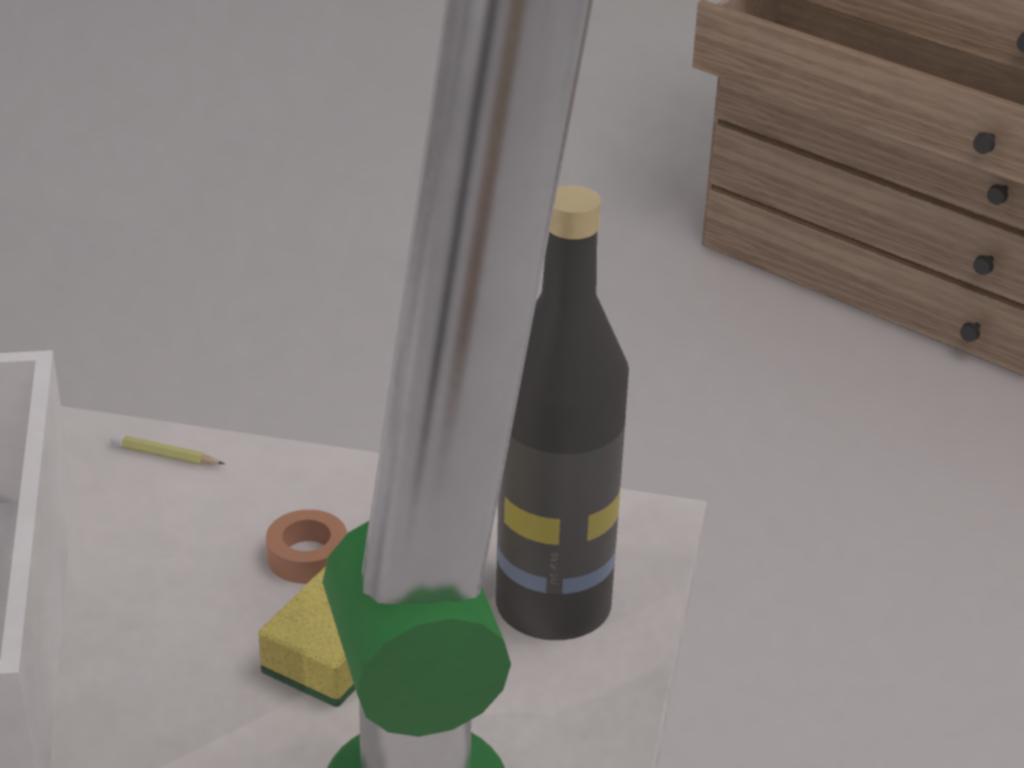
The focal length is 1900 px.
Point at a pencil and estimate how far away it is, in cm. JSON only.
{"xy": [163, 450], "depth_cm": 134.3}
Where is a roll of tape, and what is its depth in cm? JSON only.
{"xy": [299, 532], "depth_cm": 127.2}
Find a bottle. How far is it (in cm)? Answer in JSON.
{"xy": [564, 445], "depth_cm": 111.4}
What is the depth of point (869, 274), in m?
2.67
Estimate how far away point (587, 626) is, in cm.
120.7
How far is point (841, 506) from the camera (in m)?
2.36
